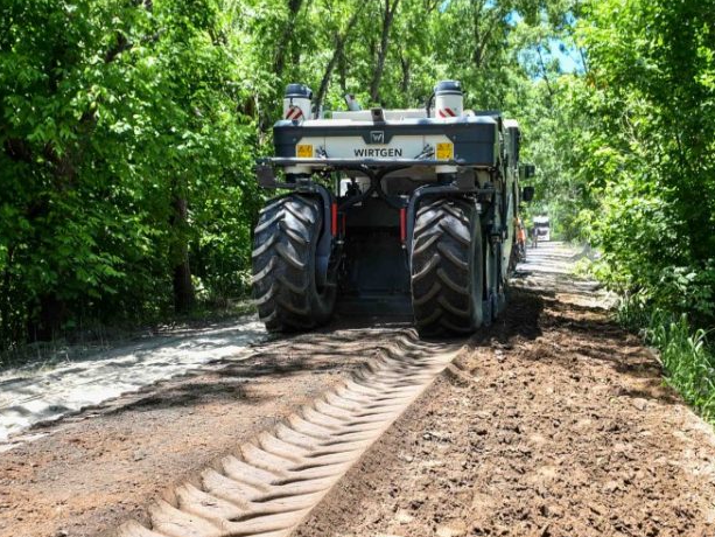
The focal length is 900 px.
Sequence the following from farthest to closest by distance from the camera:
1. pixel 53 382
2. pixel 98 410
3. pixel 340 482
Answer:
pixel 53 382 > pixel 98 410 > pixel 340 482

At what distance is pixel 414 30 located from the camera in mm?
24986

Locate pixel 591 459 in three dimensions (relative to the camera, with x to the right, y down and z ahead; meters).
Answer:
(1.27, 1.03, 4.79)

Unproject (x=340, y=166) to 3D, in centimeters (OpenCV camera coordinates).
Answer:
(-17, -102, 908)

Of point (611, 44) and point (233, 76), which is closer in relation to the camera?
point (611, 44)

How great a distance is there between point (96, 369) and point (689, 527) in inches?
213

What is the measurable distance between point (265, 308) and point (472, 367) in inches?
95.9

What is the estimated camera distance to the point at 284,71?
59.4 feet

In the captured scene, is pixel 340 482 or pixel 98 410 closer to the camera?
pixel 340 482

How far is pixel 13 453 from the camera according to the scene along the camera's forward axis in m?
4.67

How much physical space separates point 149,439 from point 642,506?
254cm

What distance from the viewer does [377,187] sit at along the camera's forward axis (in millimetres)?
9561

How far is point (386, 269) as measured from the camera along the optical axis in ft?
32.2

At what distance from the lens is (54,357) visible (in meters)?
8.76

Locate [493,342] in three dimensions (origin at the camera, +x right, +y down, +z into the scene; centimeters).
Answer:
(130, 70, 848)

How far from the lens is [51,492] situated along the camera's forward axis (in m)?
4.01

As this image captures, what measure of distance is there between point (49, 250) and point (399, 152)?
3955 millimetres

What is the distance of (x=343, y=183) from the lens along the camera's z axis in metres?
11.3

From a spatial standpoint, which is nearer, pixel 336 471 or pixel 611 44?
pixel 336 471

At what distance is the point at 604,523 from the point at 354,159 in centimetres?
565

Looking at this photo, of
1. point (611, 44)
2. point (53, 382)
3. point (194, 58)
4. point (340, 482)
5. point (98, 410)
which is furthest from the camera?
point (194, 58)

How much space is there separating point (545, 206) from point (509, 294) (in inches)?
1527

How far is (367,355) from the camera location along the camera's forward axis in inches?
296
